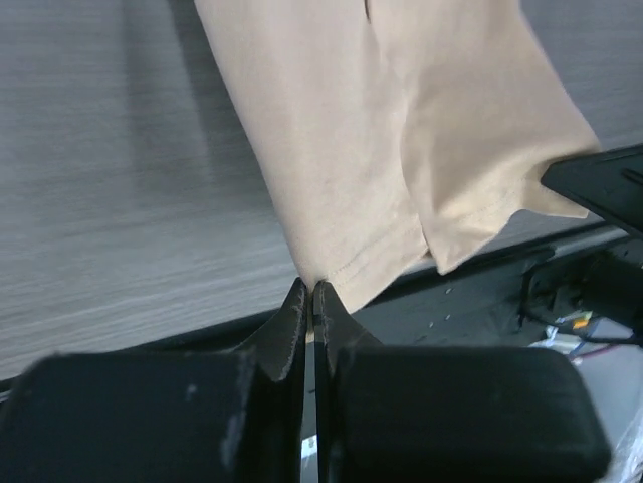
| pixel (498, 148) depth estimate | 9.3 in |
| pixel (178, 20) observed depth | 7.3 in |
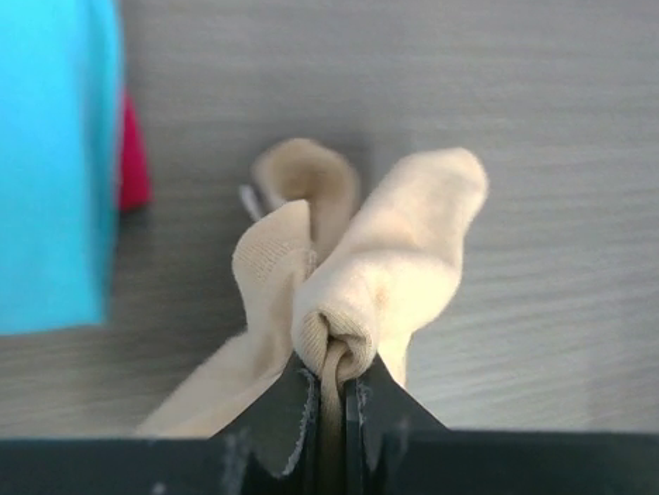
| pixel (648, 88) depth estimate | 17.2 in |
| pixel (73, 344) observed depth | 12.5 in |
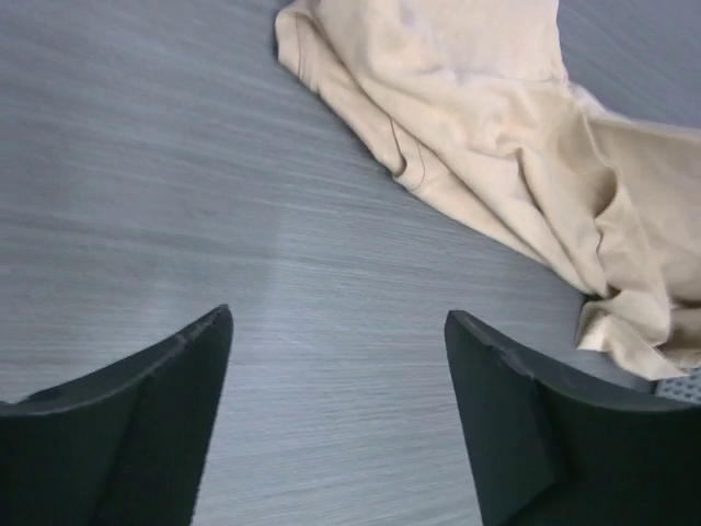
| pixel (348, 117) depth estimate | 10.7 in |
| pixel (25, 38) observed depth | 7.8 in |
